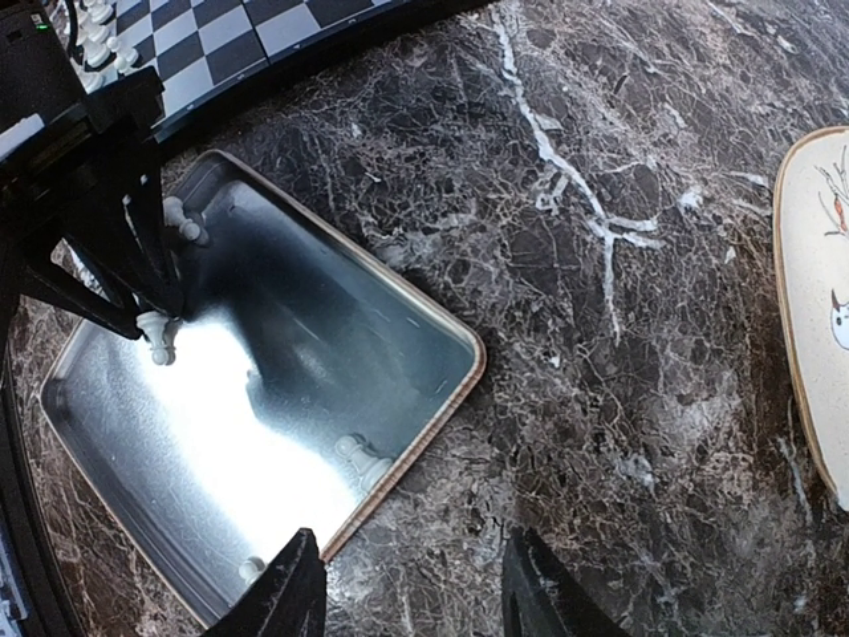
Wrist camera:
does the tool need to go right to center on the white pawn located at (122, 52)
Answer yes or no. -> No
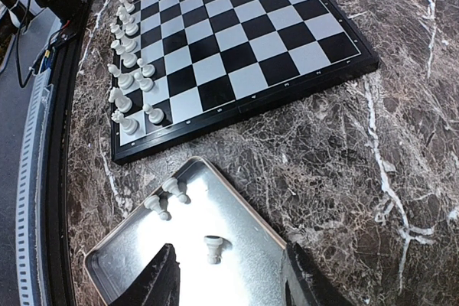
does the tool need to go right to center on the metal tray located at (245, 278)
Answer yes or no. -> Yes
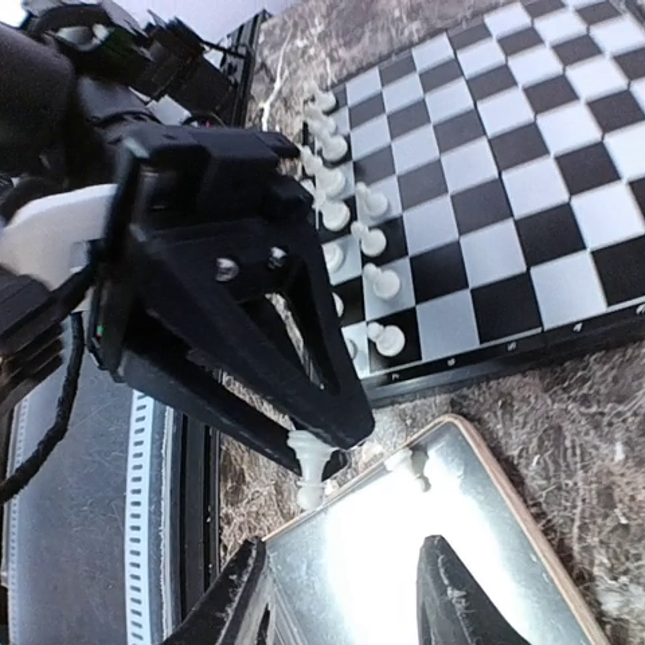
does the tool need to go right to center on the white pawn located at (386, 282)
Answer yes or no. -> Yes
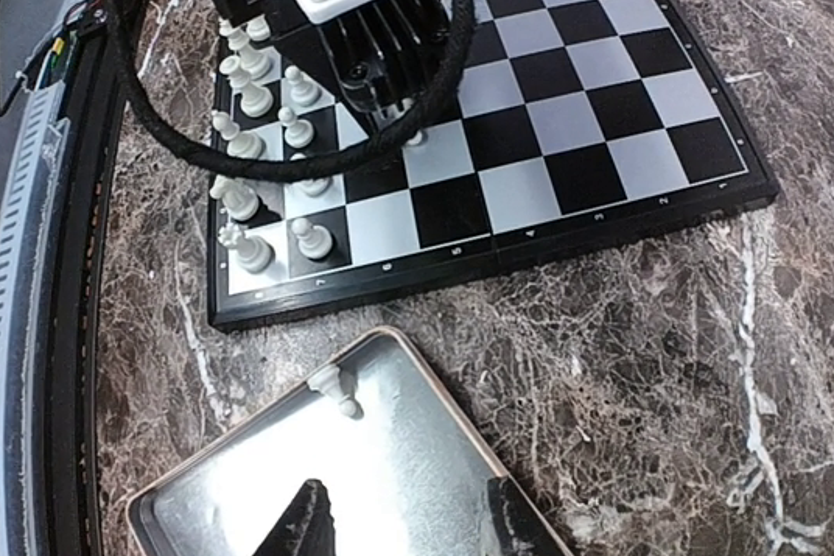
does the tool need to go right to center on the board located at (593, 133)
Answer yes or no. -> Yes
